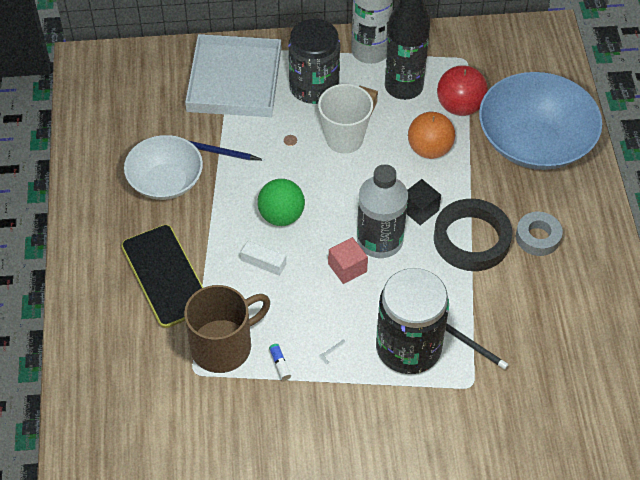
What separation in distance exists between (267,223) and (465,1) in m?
0.66

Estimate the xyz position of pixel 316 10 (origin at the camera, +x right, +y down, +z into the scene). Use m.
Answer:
(-0.006, -0.398, 2.172)

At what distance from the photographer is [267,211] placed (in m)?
1.73

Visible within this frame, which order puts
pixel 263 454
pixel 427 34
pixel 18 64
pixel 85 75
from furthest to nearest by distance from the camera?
pixel 18 64 > pixel 85 75 > pixel 427 34 > pixel 263 454

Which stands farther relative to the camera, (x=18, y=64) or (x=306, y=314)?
(x=18, y=64)

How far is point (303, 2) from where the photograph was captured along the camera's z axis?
215.3 centimetres

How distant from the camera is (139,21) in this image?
7.068 ft

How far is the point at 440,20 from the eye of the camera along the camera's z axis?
1998 mm

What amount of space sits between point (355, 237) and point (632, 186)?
1268 mm

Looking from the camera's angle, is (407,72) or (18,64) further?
(18,64)

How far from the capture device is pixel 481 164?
6.014 feet

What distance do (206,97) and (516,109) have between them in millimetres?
468

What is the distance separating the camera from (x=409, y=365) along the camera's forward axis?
1.61 metres

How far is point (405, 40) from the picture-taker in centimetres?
179.8

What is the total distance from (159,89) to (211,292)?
0.43m

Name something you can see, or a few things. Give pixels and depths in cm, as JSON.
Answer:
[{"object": "mug", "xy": [221, 320], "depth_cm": 167.5}, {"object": "jar", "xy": [412, 321], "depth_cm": 152.8}]

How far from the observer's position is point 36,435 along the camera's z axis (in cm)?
247.8

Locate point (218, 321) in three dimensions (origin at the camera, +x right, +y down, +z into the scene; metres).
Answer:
(-0.136, 0.109, 1.674)
